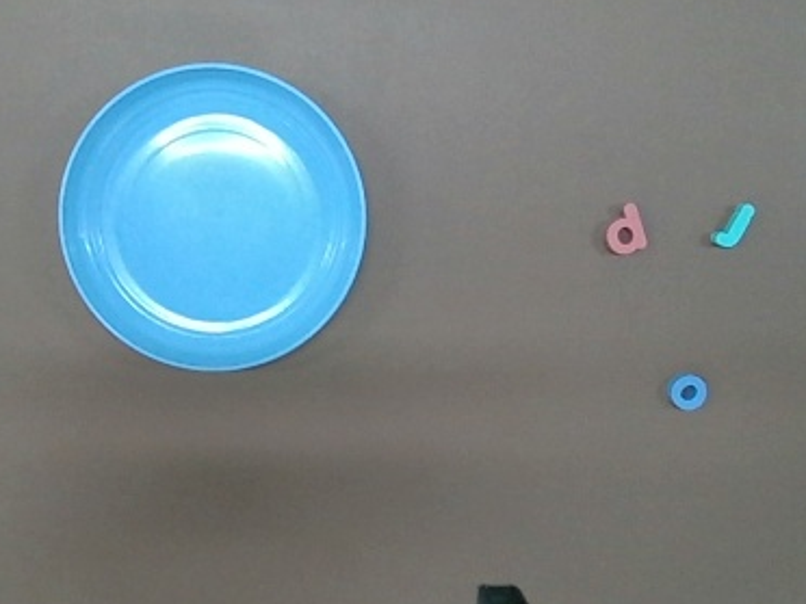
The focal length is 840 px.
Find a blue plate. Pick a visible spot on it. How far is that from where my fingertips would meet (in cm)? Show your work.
Where the fingertips would meet: at (231, 603), depth ~ 16.4 cm
Blue plate: at (213, 191), depth ~ 55.3 cm
Forward = object depth - fingertip depth = 55.3 - 16.4 = 38.9 cm
Right of the fingertips ~ -3.6 cm
Down from the fingertips ~ -12.5 cm
Total distance = sqrt(forward**2 + right**2 + down**2) = sqrt(38.9**2 + (-3.6)**2 + (-12.5)**2) = 41.0 cm
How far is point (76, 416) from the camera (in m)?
0.577
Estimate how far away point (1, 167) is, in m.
0.556
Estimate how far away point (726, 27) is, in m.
0.545
